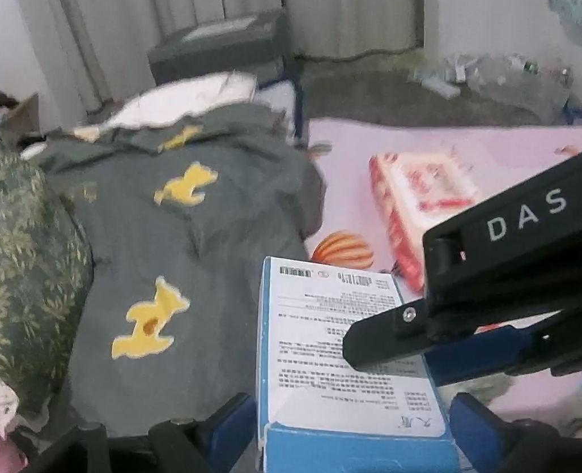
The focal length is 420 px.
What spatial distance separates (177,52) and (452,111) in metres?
1.19

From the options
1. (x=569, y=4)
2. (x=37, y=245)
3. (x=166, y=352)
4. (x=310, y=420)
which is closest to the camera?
(x=310, y=420)

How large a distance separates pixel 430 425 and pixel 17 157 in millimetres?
633

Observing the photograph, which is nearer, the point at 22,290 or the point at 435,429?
the point at 435,429

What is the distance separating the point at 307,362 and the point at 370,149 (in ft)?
1.52

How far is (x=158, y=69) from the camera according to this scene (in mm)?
1712

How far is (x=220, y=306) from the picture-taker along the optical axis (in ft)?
1.08

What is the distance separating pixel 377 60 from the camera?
7.067ft

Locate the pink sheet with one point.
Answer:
(463, 148)

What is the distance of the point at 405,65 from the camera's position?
6.706ft

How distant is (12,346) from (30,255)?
0.13 meters

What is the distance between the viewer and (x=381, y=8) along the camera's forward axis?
2.02m

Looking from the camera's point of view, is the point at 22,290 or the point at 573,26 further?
the point at 573,26

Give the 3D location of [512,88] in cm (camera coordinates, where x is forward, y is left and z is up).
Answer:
(158.0, -92.8, 68.6)

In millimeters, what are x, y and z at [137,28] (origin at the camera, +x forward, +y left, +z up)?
(2107, 909, 1214)

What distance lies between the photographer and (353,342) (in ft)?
0.49

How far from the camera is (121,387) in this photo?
290mm

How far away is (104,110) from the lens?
2.42 metres
